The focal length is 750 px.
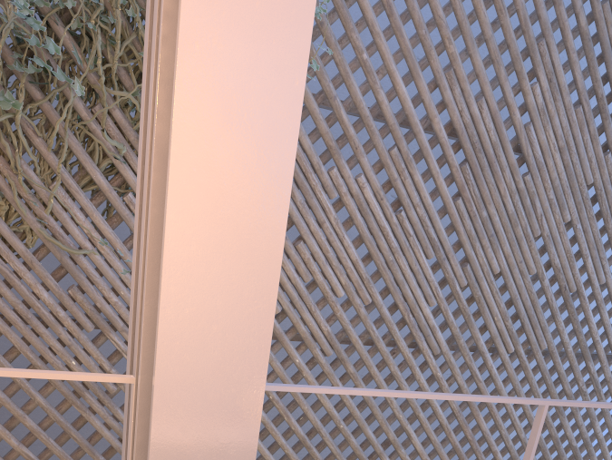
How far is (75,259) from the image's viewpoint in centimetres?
244

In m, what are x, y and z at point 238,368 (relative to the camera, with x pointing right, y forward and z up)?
(-0.08, 0.97, -0.16)

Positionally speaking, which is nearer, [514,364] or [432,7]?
[432,7]

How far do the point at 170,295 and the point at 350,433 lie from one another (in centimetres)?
223

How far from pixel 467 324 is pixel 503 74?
881mm

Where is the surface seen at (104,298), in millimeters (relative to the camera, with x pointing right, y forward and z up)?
(-656, 2550, -202)

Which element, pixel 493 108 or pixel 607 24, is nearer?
pixel 493 108

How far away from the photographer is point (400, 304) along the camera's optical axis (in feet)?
10.1

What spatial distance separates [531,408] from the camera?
3.62m

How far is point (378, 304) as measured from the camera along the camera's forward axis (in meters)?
3.03

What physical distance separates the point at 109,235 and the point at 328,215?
79 centimetres

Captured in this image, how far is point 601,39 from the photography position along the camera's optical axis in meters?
3.43

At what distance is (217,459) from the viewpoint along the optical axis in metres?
0.97

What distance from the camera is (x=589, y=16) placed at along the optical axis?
3.46 metres

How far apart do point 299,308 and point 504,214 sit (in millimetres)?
968

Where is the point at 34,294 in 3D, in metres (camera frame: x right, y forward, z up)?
(-0.85, 2.43, -0.18)

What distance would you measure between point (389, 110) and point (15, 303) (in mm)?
1428

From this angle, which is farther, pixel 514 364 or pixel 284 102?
pixel 514 364

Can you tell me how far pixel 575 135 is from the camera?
342 centimetres

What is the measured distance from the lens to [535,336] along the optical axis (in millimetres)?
3498

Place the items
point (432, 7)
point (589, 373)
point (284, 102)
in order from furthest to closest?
point (589, 373)
point (432, 7)
point (284, 102)

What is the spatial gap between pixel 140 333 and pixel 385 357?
215 centimetres

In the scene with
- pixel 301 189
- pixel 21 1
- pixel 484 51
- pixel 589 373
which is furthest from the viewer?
pixel 484 51
